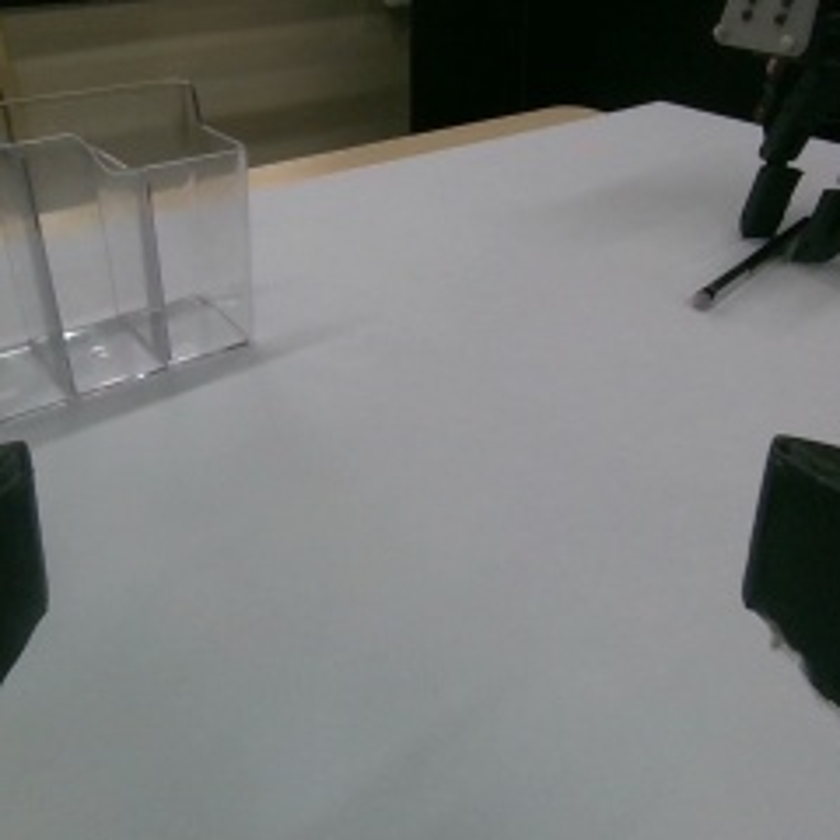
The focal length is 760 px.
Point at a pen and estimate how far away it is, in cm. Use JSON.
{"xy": [778, 243], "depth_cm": 41.7}
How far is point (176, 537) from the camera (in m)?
0.242
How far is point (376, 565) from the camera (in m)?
0.232
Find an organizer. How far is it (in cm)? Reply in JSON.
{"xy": [103, 176], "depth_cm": 26.2}
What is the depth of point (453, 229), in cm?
45.0
